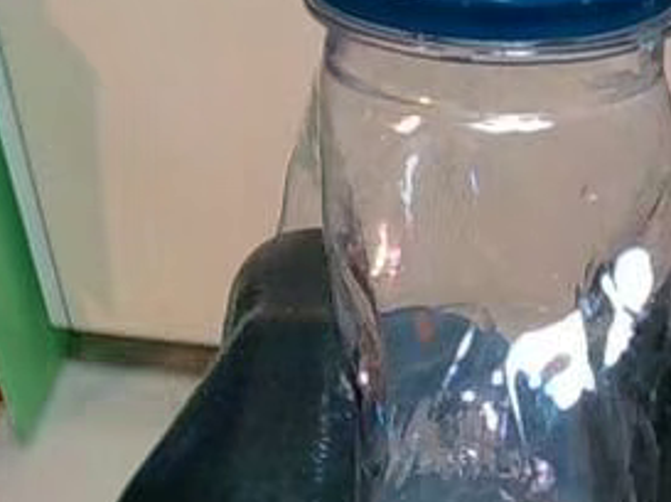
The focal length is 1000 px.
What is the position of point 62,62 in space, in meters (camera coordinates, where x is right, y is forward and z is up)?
(-0.194, 0.713, 0.135)

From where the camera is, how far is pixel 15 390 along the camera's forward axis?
36.18 inches

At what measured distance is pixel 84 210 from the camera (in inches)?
32.24

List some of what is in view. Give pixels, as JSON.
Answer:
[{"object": "water bottle", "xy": [497, 353]}]

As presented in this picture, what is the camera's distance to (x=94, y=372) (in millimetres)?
1006

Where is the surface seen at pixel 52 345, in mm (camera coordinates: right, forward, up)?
(-269, 974, -89)

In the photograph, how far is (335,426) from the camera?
0.065 metres

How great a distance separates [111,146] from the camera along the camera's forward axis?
765 mm

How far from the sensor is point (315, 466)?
2.45 inches

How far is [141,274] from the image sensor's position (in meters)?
0.862

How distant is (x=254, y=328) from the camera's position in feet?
0.237
